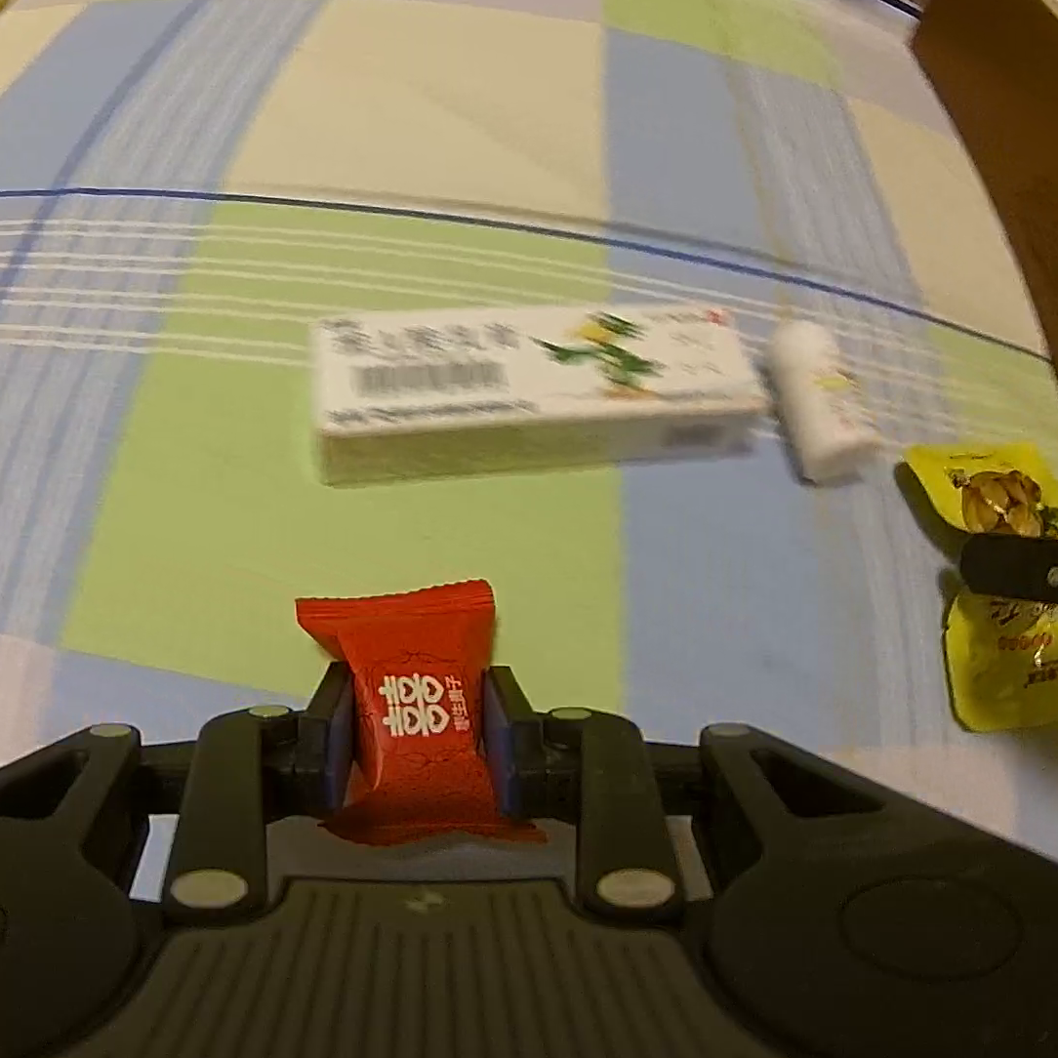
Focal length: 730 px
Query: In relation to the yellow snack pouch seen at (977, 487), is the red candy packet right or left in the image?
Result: left
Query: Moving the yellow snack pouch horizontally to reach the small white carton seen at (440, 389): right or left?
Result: left
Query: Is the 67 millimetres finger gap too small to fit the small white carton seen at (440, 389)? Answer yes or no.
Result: no
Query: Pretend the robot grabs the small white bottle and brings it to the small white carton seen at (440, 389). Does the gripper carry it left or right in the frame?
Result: left
